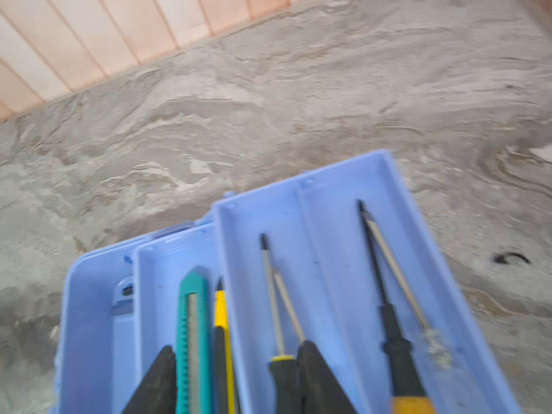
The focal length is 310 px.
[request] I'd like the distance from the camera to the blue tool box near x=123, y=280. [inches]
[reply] about 14.1 inches
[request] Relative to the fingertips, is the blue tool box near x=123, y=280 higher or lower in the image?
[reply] higher
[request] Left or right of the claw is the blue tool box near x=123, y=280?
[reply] left
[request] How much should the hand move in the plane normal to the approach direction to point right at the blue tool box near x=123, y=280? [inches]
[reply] 4.9 inches left, then 6.5 inches down
